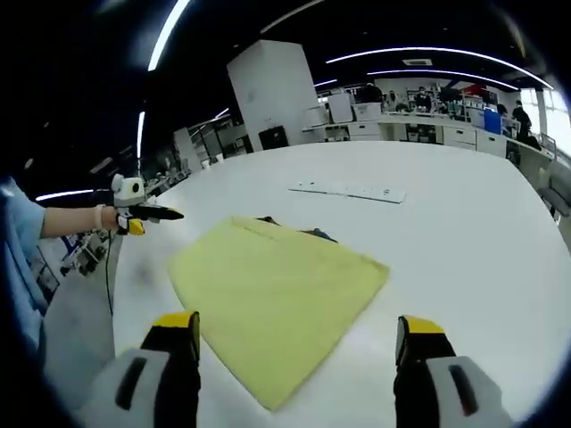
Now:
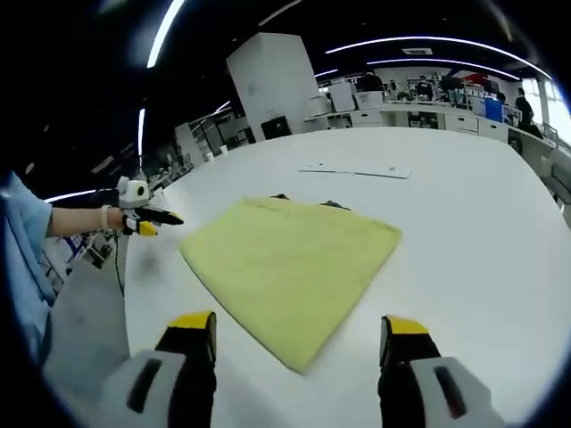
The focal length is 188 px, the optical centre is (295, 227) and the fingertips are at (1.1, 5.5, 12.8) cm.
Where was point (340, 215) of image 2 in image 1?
[327, 246]
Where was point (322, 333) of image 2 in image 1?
[301, 372]
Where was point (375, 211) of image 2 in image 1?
[364, 241]
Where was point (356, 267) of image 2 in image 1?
[338, 308]
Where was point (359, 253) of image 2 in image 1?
[343, 293]
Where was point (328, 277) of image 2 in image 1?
[309, 317]
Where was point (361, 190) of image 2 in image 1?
[353, 215]
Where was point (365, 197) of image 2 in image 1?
[356, 223]
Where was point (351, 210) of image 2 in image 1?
[339, 243]
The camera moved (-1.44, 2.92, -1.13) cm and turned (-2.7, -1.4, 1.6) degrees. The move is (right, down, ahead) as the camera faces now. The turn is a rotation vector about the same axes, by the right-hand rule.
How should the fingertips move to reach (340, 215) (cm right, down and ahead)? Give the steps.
Match in image 1: (327, 246)
Lens distortion: small
Without the rotation = (327, 246) rotated by (2.7, 1.4, -1.6) degrees = (332, 236)
Parallax in y = 236 − 215 = 21 px
Pixels from centre = 236 − 227 = 9 px
Depth = (focal length × move down − pixels from centre × move ahead) / parallax = (188 × 2.92 − 9 × (-1.13)) / 21 = (548.96 − (-10.17)) / 21 = 559.13 / 21 = 26.6 cm
Right of the camera ≈ 6.5 cm
Down from the camera ≈ -1.8 cm
Offset = (right, down, depth) − fingertips = (6.5, -1.8, 26.6) − (1.1, 5.5, 12.8) = (5.4, -7.3, 13.8) cm
Between the fingers? no
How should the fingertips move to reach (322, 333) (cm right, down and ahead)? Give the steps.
Match in image 1: (301, 372)
Lens distortion: too large to triangulate
Depth ≈ 14.3 cm
Right of the camera ≈ 2.3 cm
Down from the camera ≈ 9.2 cm
Offset = (right, down, depth) − fingertips = (2.3, 9.2, 14.3) − (1.1, 5.5, 12.8) = (1.2, 3.7, 1.5) cm
Between the fingers? no
